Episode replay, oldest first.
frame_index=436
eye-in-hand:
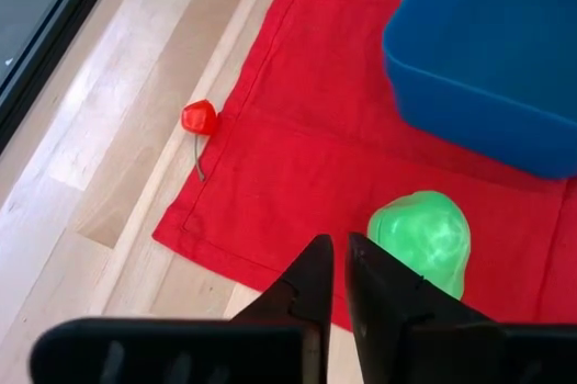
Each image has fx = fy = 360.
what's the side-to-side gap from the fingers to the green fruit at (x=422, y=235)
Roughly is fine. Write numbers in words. five centimetres to the right
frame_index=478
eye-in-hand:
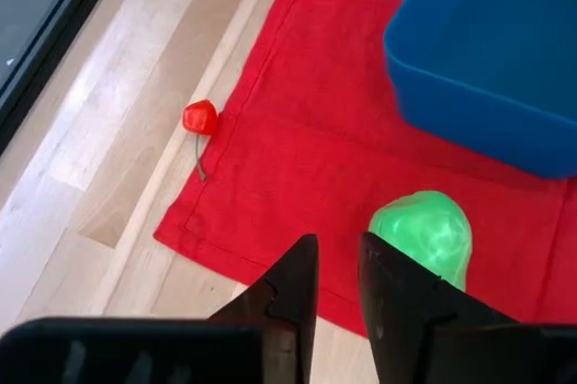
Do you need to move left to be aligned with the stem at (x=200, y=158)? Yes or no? yes
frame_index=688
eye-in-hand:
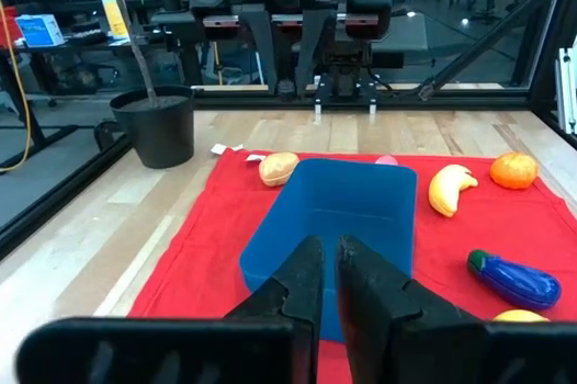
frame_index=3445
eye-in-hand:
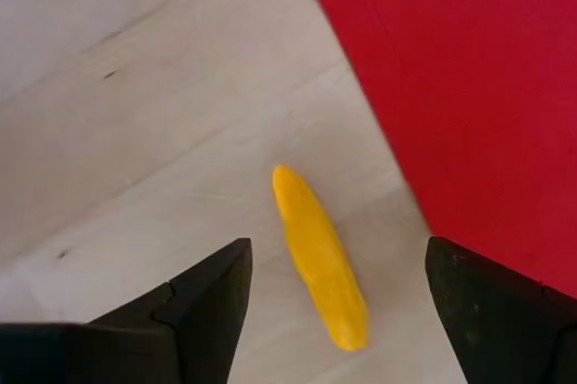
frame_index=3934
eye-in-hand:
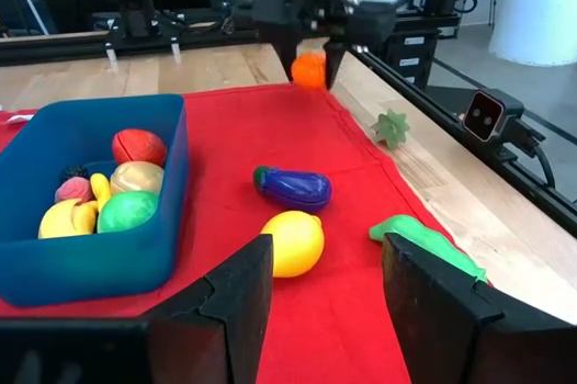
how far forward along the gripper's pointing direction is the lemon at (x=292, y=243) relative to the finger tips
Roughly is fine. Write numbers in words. eleven centimetres
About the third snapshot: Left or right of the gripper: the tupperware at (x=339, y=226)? right
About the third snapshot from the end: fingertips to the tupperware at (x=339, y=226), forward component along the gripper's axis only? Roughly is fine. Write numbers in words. twenty-six centimetres
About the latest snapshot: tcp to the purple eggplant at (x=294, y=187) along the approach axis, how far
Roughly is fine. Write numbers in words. eighteen centimetres
